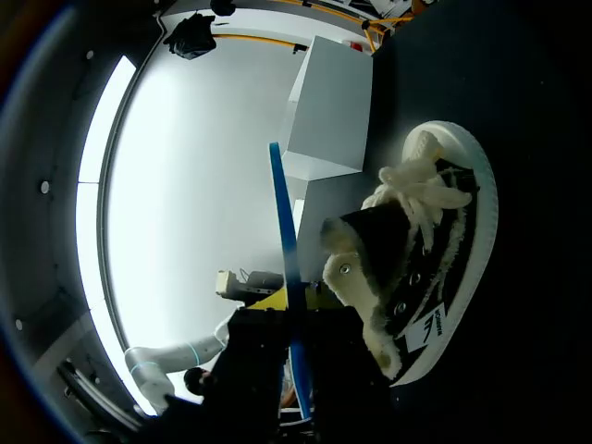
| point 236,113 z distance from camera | 1348 millimeters |
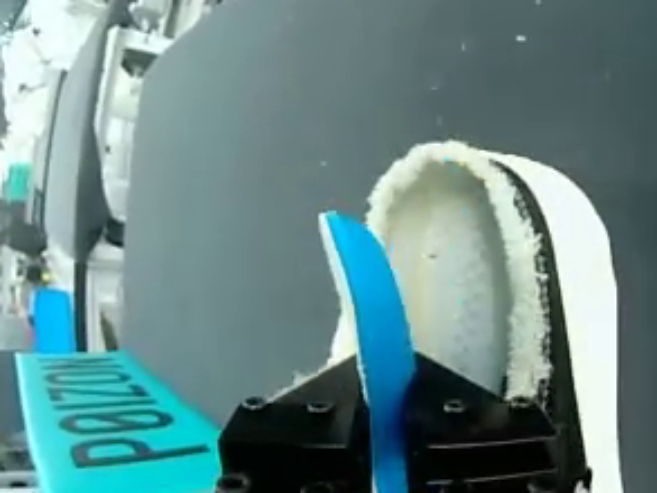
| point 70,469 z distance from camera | 255 millimeters |
